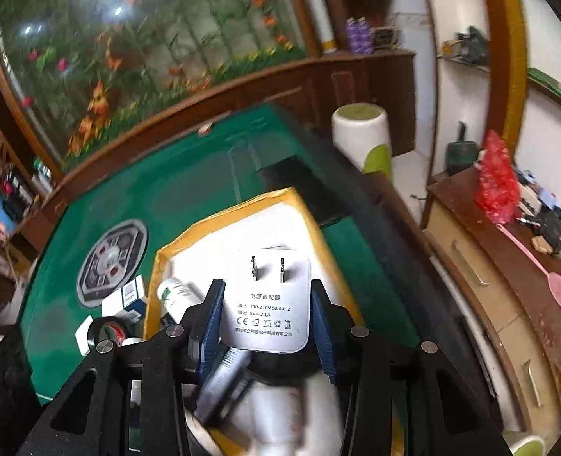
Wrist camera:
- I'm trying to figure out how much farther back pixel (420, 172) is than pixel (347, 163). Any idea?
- approximately 98.1 cm
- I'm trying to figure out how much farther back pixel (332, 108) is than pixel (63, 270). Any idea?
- approximately 91.4 cm
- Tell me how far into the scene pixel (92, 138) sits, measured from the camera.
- approximately 103.8 cm
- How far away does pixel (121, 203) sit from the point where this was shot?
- approximately 47.6 cm
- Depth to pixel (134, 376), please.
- approximately 6.0 cm
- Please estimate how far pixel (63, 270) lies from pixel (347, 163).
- approximately 63.0 cm
